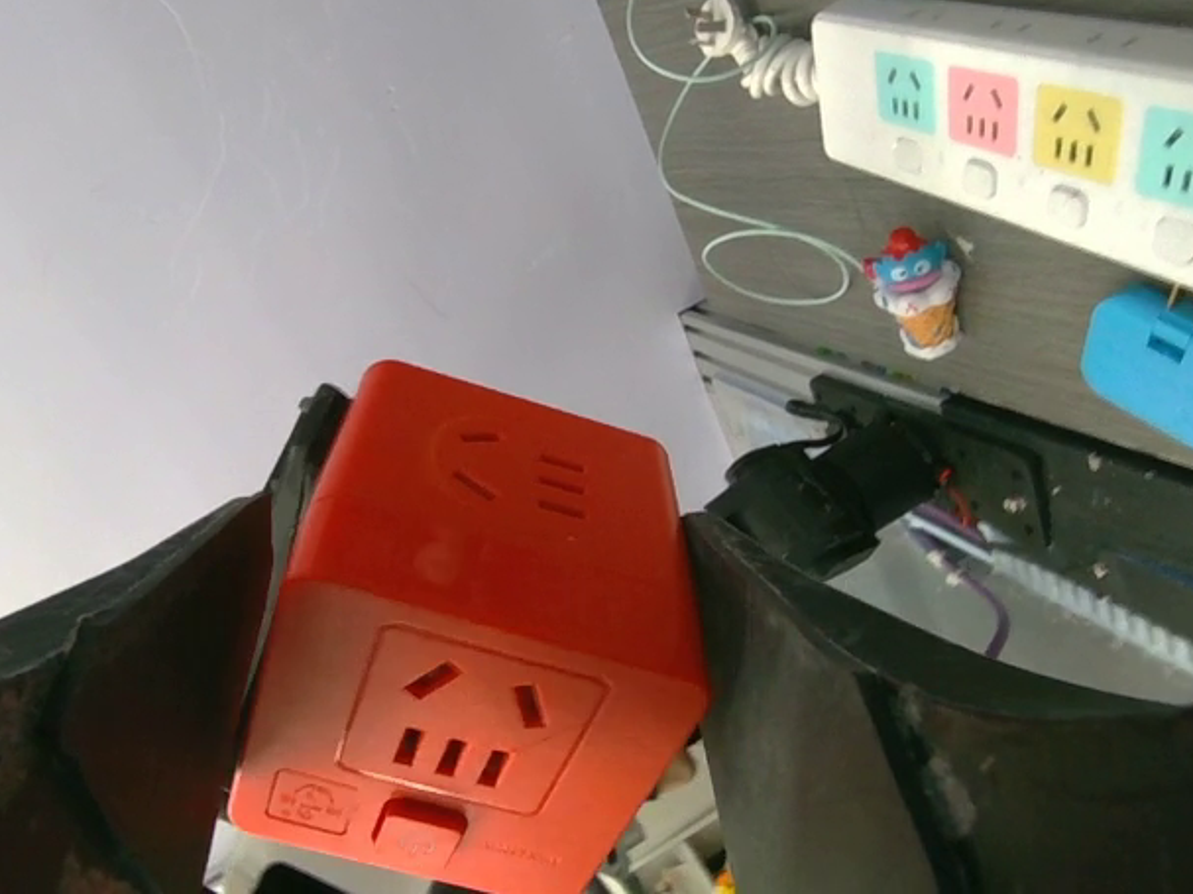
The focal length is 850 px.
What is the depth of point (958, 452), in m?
0.517
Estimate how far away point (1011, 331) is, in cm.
43.9
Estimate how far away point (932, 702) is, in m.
0.063
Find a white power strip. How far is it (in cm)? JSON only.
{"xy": [1111, 132], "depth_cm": 30.0}
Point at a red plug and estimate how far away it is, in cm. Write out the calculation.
Pixel: (480, 698)
Edge pixels: (284, 585), (702, 708)
Apparent size = √((702 − 284)² + (708 − 585)²) = 436 px
Actual size ≈ 5.7 cm
Distance from the camera = focal length × actual size / apparent size = 850 × 5.7 / 436 = 11.1 cm
